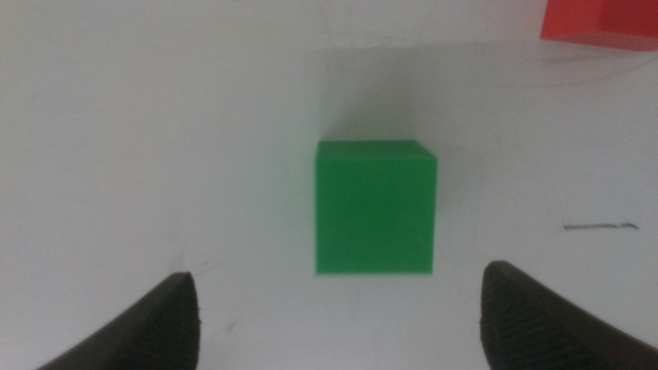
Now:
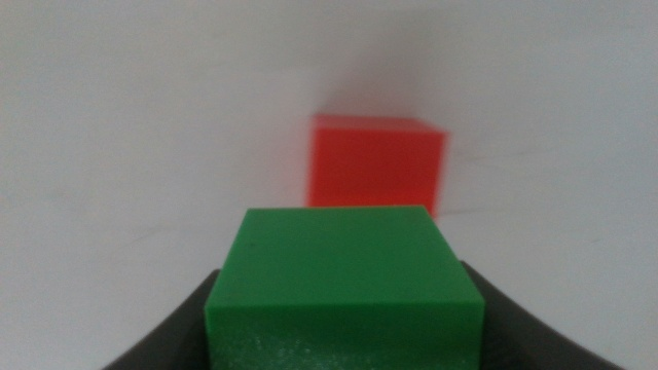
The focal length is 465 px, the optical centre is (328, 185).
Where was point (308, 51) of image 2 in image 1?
out of view
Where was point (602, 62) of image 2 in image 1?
out of view
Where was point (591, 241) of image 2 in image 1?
out of view
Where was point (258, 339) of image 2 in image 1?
moved
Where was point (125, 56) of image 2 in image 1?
out of view
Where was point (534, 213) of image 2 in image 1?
out of view
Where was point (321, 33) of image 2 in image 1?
out of view
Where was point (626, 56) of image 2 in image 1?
out of view
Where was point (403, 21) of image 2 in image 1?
out of view
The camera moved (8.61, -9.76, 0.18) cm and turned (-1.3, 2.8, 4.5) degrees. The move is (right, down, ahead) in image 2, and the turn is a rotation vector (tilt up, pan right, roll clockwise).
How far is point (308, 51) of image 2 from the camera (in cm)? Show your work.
Same point in image 1: out of view, so can't triangulate
Estimated depth ≈ 20.7 cm
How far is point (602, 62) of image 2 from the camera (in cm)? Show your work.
Same point in image 1: out of view, so can't triangulate
Estimated depth ≈ 22.3 cm
